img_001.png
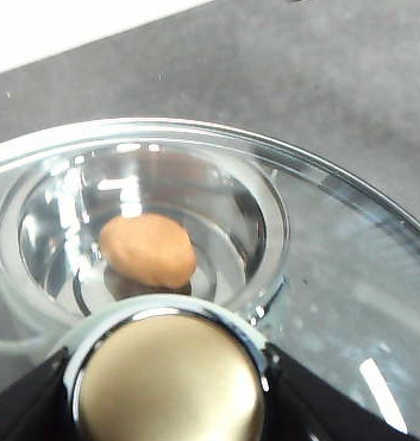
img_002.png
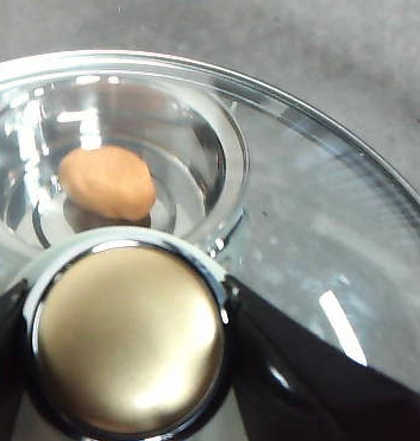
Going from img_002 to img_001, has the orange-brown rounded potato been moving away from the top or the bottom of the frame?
the top
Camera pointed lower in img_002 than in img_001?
yes
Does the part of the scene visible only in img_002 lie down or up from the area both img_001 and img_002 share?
down
